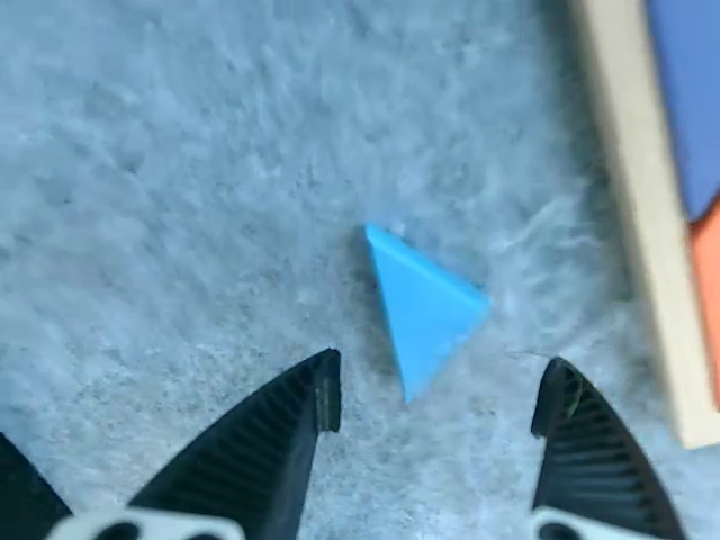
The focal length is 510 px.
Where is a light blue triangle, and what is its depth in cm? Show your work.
Pixel: (424, 304)
Edge pixels: (385, 314), (482, 291)
Size in pixels = sqrt((482 - 385)^2 + (314 - 291)^2) = 100 px
Physical size: about 2.4 cm
Depth = focal length * physical size / size in pixels = 510 * 2.4 / 100 = 12.2 cm
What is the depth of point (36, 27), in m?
0.102
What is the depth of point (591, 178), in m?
0.113
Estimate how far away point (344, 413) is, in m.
0.140
